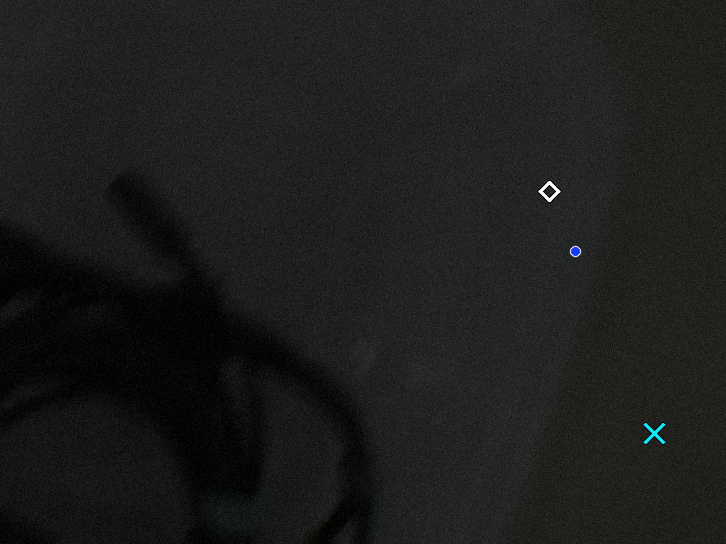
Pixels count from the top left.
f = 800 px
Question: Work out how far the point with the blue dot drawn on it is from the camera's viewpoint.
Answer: 221 millimeters

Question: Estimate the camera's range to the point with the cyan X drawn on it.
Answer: 361 millimeters

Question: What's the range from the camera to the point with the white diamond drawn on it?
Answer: 226 millimeters

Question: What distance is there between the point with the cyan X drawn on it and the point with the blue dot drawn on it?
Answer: 180 millimeters

